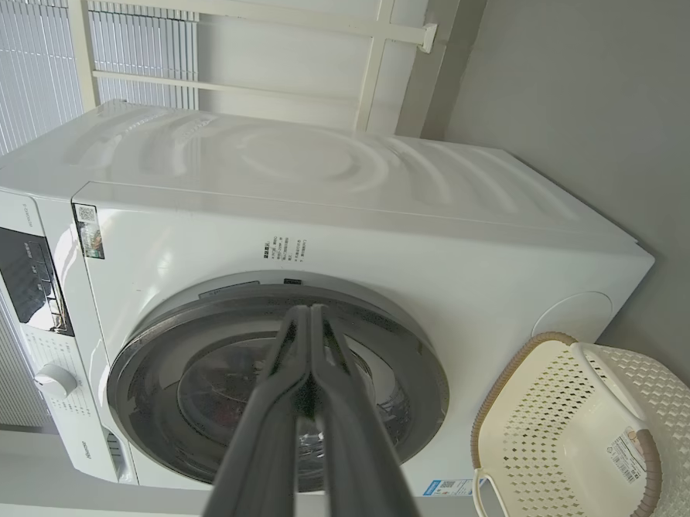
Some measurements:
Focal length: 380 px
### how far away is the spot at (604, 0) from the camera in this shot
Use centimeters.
approximately 68.8 cm

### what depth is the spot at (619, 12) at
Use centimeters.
approximately 65.4 cm

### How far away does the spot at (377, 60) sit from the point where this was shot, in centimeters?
approximately 118.2 cm

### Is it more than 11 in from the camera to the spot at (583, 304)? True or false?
true

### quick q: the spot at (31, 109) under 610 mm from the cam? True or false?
false

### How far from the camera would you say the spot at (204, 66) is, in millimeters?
approximately 1146 mm

